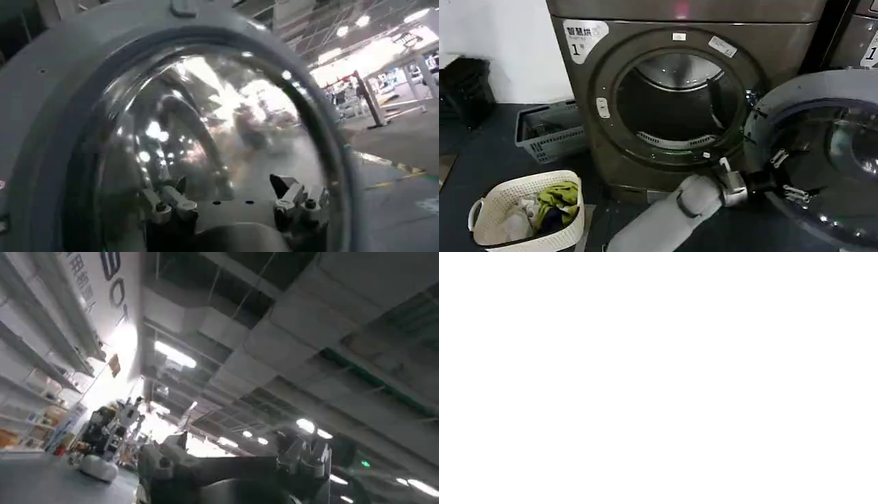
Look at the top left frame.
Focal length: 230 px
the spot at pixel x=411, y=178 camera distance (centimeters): 94.0
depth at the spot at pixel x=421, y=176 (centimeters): 93.2
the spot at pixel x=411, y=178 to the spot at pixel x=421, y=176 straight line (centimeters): 3.5
